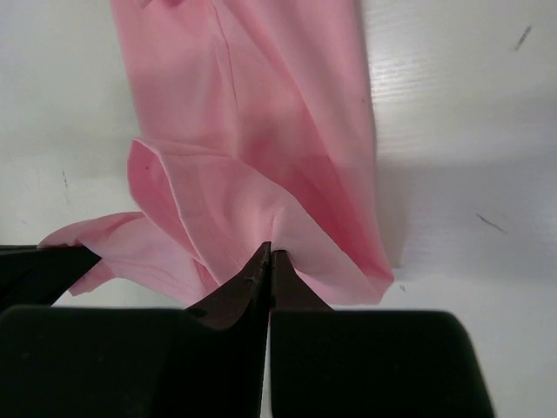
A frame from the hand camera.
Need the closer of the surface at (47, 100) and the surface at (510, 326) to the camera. the surface at (510, 326)
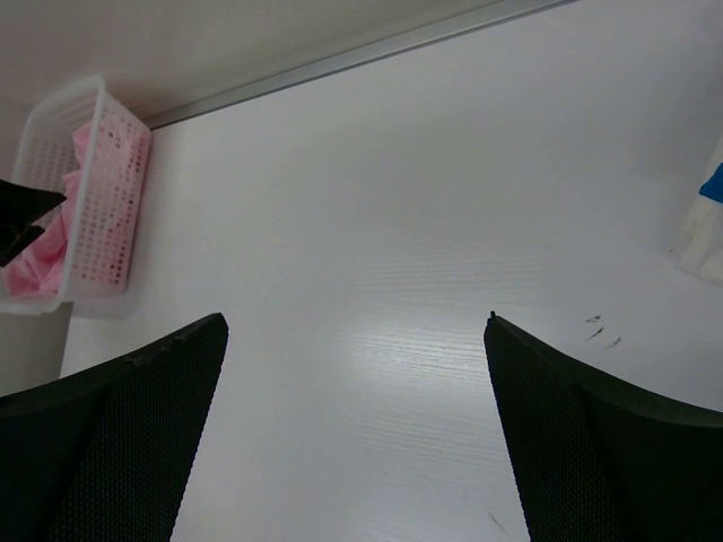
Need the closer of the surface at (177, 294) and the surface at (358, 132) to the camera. the surface at (358, 132)
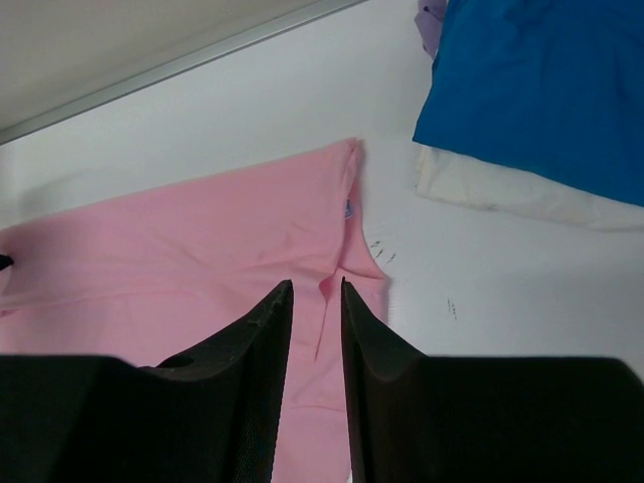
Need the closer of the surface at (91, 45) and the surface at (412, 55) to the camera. the surface at (412, 55)
